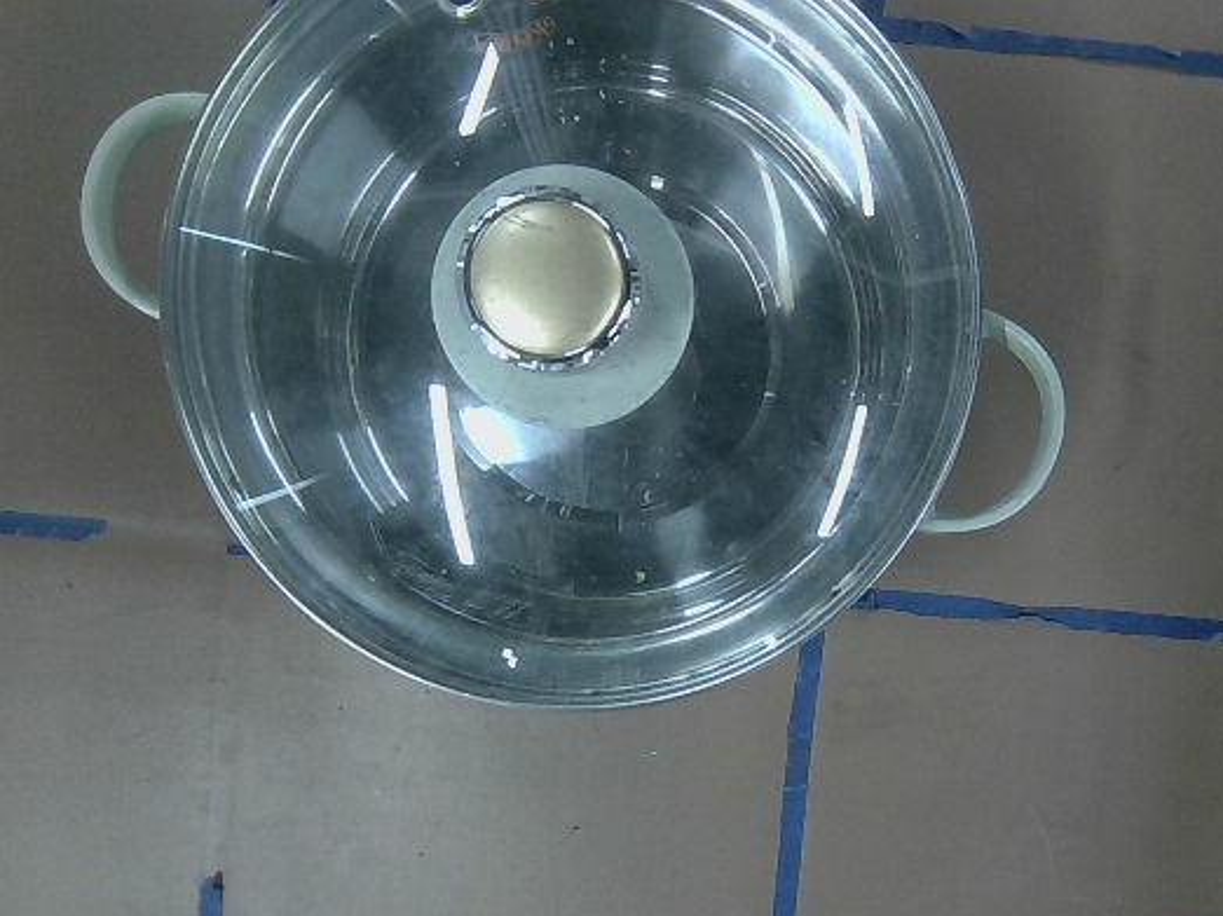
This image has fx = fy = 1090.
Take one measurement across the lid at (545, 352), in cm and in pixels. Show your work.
Real size ≈ 23.9 cm
Edges: (169, 352), (975, 352)
Apparent size = 975 - 169 = 806 px
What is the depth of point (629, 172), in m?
0.395
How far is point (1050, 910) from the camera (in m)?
0.476
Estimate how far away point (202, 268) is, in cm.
32.2
